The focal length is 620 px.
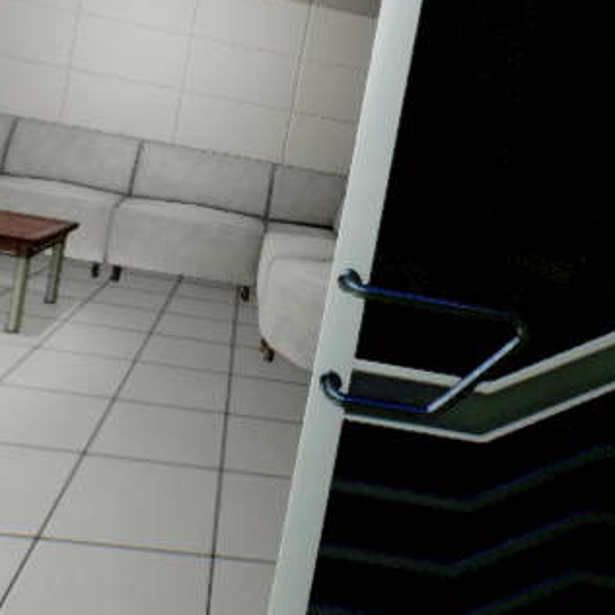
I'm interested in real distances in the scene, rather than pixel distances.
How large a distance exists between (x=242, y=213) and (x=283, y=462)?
10.4 ft

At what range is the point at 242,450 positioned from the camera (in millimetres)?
2658

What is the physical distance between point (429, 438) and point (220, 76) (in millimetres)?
4741

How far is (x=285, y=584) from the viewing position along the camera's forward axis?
4.79 ft

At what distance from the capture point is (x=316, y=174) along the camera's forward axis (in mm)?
5565

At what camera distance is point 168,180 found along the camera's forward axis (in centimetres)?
531

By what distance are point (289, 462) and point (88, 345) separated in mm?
1450

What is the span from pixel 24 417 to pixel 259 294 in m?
1.71

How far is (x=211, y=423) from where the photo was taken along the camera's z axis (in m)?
2.84

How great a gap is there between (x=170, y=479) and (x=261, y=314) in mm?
1491

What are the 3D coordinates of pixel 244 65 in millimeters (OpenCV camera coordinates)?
(-577, -2210, 5361)

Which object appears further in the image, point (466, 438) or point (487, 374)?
point (466, 438)

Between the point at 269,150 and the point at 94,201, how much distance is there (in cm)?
166

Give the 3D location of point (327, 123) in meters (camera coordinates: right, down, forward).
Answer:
(0.19, -1.72, 5.56)

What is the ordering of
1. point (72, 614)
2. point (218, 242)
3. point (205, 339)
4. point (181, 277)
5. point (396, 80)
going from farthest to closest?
point (181, 277), point (218, 242), point (205, 339), point (72, 614), point (396, 80)

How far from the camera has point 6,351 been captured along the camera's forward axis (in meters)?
3.20

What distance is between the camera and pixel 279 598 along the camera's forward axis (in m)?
1.47

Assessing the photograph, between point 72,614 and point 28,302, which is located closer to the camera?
point 72,614

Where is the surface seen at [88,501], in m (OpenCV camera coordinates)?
(-0.70, 0.59, 2.15)

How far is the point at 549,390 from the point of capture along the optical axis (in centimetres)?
137

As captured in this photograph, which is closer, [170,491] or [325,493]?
[325,493]

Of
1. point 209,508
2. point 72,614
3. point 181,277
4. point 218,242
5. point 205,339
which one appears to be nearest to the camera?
point 72,614

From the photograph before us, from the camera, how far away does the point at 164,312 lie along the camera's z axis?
14.3 ft
